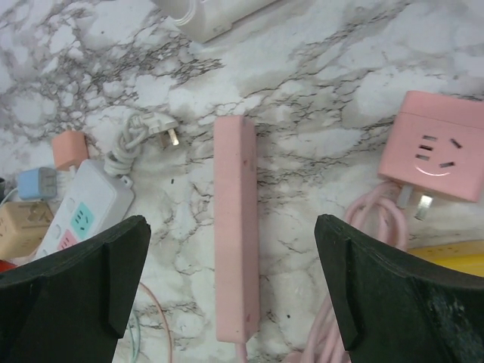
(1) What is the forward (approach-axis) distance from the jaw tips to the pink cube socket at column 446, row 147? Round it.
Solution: 0.05 metres
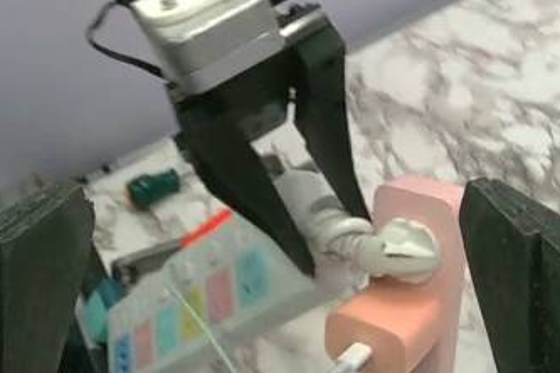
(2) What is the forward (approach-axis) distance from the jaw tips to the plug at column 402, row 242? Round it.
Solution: 0.07 metres
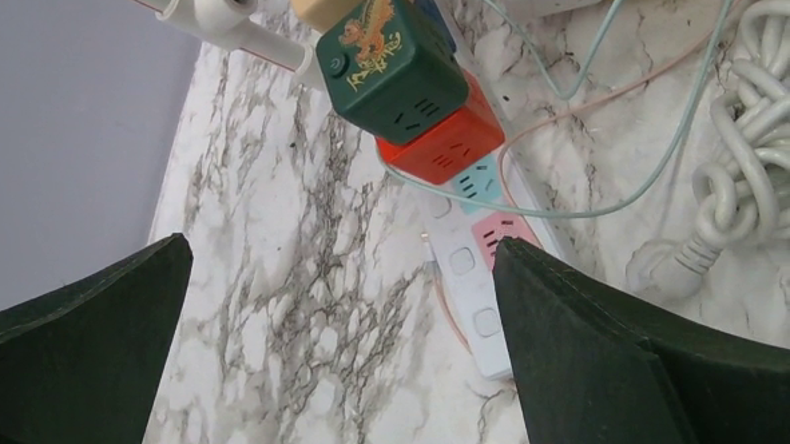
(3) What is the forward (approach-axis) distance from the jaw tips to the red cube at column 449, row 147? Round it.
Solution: 0.14 metres
